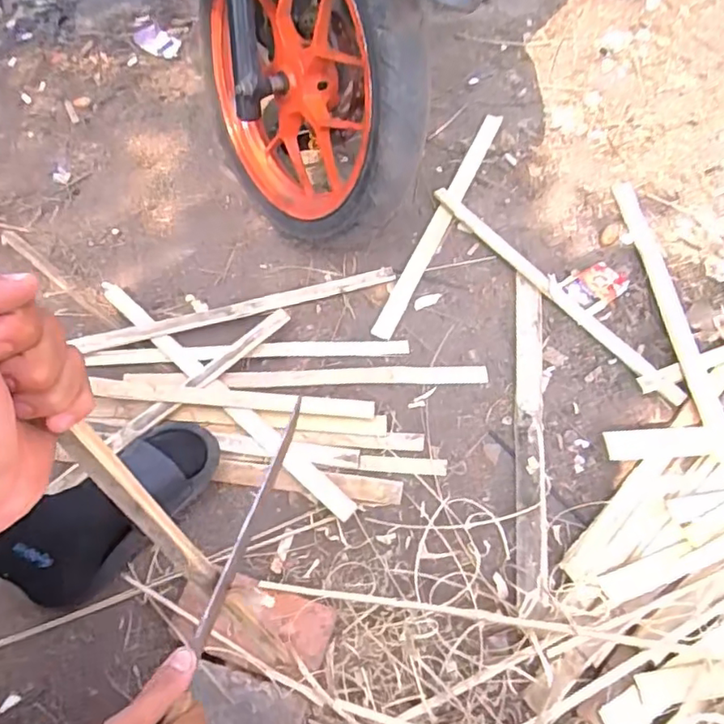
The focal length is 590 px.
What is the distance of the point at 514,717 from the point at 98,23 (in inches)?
60.20

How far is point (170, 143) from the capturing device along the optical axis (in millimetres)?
1135

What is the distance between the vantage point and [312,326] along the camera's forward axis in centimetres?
91.4

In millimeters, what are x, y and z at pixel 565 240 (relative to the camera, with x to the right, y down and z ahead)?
(350, -210, 1013)

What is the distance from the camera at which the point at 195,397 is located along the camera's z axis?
31.91 inches

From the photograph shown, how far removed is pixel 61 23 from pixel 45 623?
1.278m

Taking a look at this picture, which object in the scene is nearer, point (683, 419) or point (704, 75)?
point (683, 419)

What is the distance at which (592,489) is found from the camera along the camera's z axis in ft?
2.517

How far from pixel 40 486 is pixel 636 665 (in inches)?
24.40

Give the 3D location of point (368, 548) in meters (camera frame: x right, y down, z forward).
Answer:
(0.009, 0.232, 0.733)

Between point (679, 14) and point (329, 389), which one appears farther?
point (679, 14)

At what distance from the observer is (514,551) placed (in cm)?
71.8

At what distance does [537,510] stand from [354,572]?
0.244 m

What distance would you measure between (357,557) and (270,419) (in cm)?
21.2

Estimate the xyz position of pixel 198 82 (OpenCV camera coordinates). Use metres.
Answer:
(-0.341, -0.585, 1.231)

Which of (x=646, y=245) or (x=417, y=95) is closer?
(x=417, y=95)

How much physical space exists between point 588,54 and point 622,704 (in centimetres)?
127.5

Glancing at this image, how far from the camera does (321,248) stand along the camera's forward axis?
0.989 metres

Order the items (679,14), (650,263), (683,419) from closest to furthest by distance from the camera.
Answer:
(683,419) < (650,263) < (679,14)

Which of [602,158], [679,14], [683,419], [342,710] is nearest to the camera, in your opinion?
[342,710]

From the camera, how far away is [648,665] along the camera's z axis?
623 mm

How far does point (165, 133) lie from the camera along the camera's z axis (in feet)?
3.793

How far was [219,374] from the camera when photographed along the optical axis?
83.2 centimetres
